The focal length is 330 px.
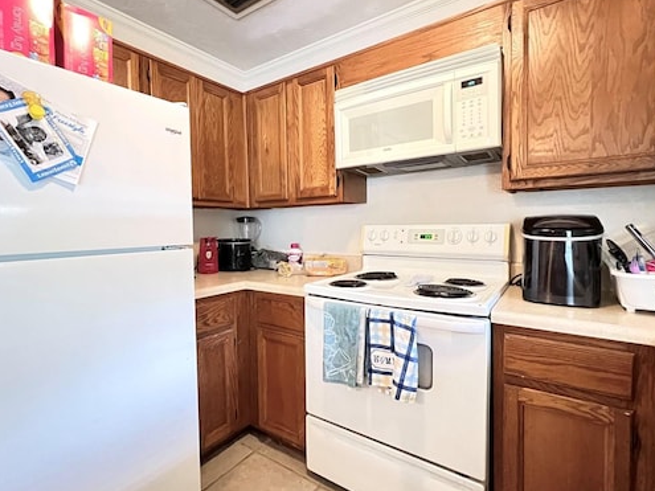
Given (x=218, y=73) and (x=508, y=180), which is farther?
(x=218, y=73)

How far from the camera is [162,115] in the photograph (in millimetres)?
1204

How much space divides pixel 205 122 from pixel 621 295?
7.10 feet

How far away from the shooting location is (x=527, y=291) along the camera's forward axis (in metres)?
1.32

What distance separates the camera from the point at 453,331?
3.96 feet

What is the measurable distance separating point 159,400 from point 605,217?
1983 mm

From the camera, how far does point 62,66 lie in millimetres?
1084

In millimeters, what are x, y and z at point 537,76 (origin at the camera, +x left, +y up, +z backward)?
(-833, 677, -1357)

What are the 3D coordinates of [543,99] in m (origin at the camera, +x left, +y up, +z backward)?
(-0.85, 0.58, -1.35)

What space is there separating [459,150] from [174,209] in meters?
1.23

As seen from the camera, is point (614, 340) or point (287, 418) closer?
point (614, 340)

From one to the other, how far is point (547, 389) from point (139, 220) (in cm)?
149

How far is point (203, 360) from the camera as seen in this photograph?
1.64m

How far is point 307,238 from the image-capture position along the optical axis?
2.39 metres

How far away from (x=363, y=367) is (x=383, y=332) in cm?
18

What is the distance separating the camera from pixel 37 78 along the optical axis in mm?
886

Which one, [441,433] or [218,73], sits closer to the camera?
[441,433]

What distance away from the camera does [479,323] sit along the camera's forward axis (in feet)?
3.83

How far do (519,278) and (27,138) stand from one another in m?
1.94

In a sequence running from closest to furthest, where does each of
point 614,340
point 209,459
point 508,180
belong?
point 614,340, point 508,180, point 209,459

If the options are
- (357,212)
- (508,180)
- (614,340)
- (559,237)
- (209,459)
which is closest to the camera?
(614,340)

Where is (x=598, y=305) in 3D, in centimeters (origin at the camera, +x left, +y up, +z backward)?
(-96, -21, -124)

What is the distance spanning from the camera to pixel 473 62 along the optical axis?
1.44 metres
